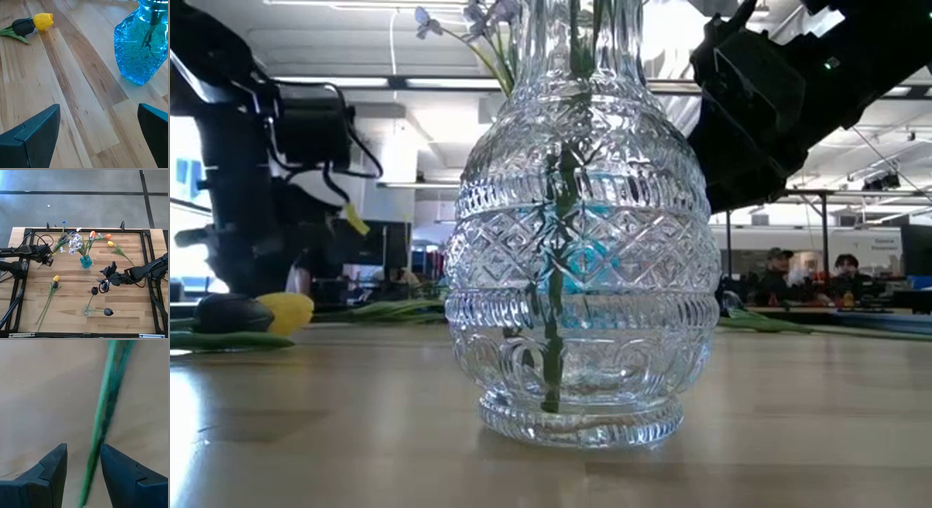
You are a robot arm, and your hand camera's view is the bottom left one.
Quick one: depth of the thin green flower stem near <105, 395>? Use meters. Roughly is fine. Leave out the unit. 0.12
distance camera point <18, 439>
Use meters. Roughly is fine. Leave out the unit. 0.12
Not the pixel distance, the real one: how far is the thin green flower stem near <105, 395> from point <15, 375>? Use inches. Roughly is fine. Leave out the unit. 3
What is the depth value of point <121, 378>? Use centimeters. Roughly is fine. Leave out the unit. 12
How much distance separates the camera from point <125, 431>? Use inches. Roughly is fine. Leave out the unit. 5
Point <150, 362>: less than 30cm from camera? Yes.
